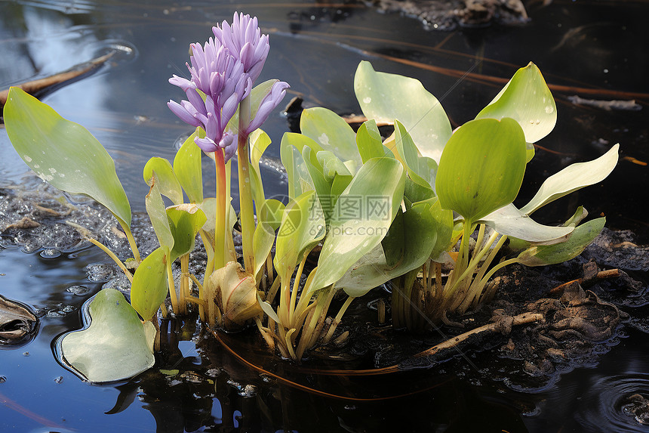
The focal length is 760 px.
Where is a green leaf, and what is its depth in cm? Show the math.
Position in the image: (63, 152)
Edges: (7, 102), (129, 211)
Span in the image = √((129 − 7)² + (211 − 102)²) = 164 px
Actual span ≈ 12.6 cm
Depth = focal length × actual span / span in the image = 760 × 12.6 / 164 = 58.4 cm
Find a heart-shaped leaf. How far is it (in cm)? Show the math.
Position in the image: (403, 106)
Edges: (356, 71), (447, 140)
Span in the image = √((447 − 356)² + (140 − 71)²) = 114 px
Actual span ≈ 10.1 cm
Depth = focal length × actual span / span in the image = 760 × 10.1 / 114 = 67.3 cm
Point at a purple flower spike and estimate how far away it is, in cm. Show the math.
Position in the image: (215, 91)
Edges: (210, 150), (213, 40)
Span in the image = √((213 − 210)² + (150 − 40)²) = 110 px
Actual span ≈ 7.7 cm
Depth = focal length × actual span / span in the image = 760 × 7.7 / 110 = 53.2 cm
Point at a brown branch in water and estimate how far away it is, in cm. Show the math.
Position in the image: (441, 346)
Edges: (301, 371), (541, 314)
Span in the image = √((541 − 301)² + (371 − 314)²) = 247 px
Actual span ≈ 19.9 cm
Depth = focal length × actual span / span in the image = 760 × 19.9 / 247 = 61.2 cm
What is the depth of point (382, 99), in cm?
67.8
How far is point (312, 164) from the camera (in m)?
0.56
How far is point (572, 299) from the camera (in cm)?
64.3
